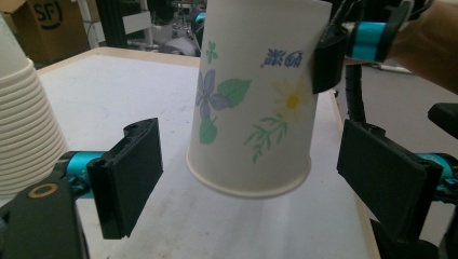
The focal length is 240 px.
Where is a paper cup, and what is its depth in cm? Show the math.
Location: (248, 158)
Edge pixels: (197, 88), (315, 103)
Size in the image = sqrt((315 - 197)**2 + (103 - 88)**2) = 119 px
Real size ~ 5.2 cm
Distance from the camera = focal length * real size / size in the image = 240 * 5.2 / 119 = 10.5 cm
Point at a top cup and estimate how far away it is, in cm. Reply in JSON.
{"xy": [13, 64], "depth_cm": 17.2}
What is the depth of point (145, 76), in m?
0.434
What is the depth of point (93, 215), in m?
0.192
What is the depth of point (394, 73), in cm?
216.7
